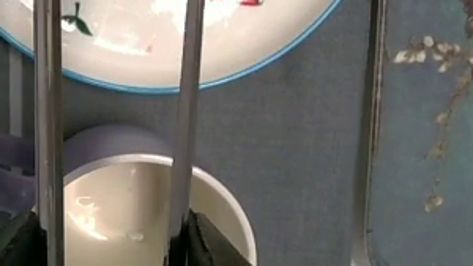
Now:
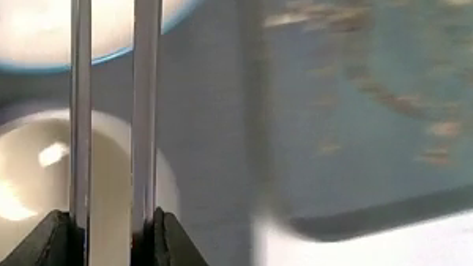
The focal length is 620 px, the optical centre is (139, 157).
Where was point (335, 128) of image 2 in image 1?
[449, 180]
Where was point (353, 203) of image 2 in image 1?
[461, 265]
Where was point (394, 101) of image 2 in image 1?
out of view
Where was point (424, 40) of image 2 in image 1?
out of view
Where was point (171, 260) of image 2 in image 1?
on the gripper
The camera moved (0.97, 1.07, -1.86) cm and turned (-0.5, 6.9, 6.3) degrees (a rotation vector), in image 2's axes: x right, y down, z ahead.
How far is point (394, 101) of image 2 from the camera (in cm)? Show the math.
Match in image 1: out of view, so can't triangulate
Depth by eye ≈ 36.1 cm
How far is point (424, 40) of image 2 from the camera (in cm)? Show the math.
Match in image 1: out of view, so can't triangulate
Depth by eye ≈ 35.8 cm
